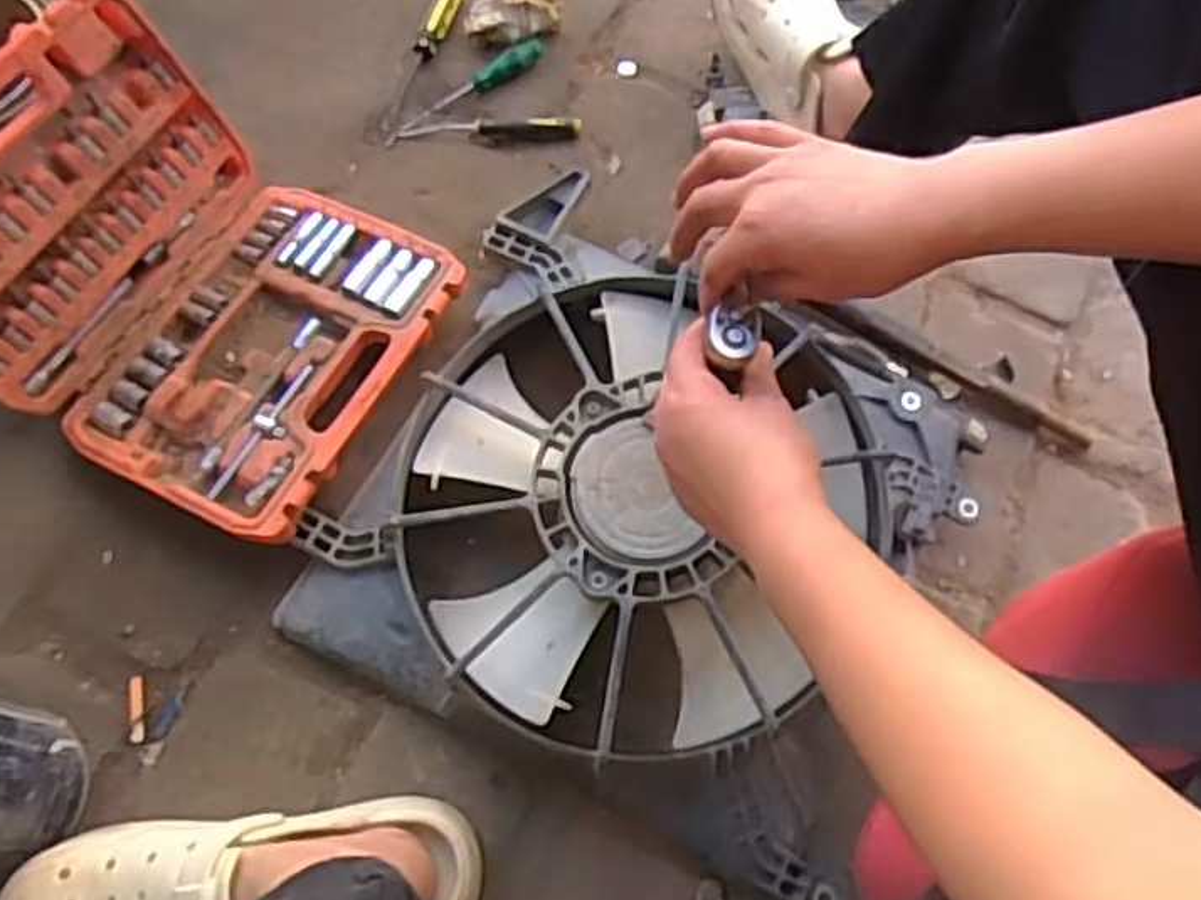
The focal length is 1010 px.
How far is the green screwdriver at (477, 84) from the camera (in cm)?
89.0
